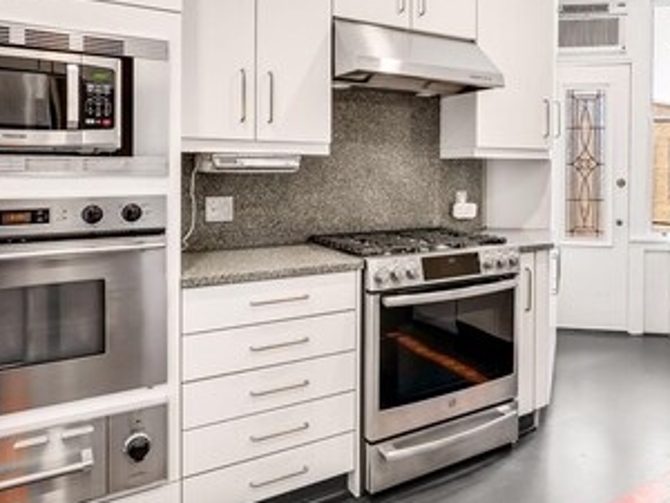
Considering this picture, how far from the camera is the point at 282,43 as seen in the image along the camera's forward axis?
248 centimetres

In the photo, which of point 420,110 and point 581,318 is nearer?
point 420,110

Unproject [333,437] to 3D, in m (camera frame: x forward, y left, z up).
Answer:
(2.50, -0.03, -0.71)

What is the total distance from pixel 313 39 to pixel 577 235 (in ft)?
9.69

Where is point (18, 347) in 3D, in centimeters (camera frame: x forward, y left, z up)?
(201, 89, -26)

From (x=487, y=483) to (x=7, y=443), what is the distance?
1717mm

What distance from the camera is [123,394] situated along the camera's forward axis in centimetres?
214

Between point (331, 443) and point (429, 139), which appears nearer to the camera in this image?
point (331, 443)

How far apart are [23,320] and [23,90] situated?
2.20 feet

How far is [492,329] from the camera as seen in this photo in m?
2.75

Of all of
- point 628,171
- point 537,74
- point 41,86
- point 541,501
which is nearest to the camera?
point 41,86

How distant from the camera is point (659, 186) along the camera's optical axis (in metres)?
5.78

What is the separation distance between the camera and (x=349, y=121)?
3.02 m

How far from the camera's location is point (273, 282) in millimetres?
2312

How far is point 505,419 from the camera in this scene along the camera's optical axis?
2.78 metres

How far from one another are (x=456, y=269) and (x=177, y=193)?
3.80 ft

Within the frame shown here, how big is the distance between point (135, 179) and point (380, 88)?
141cm

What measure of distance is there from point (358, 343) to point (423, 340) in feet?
0.93

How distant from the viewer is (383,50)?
2.54 m

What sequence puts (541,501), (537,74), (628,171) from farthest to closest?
(628,171) → (537,74) → (541,501)

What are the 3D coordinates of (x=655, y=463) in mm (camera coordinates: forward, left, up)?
(2569, -1432, -937)

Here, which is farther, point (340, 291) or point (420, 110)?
point (420, 110)

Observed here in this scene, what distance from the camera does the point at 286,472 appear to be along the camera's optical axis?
2423 mm
